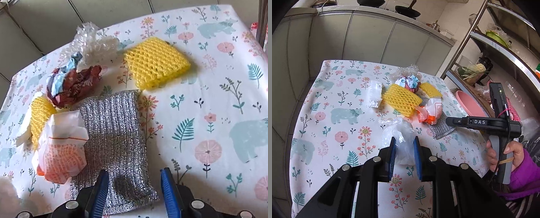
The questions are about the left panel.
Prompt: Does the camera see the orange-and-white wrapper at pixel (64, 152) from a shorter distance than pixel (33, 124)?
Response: yes

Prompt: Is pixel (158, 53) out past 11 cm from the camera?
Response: yes

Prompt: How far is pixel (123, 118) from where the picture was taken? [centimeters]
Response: 16.0 cm.

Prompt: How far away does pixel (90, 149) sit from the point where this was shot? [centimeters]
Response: It's 15.2 cm away.

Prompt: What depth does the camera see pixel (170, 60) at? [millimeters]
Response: It's roughly 178 mm from the lens.

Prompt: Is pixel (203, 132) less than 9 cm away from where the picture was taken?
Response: no

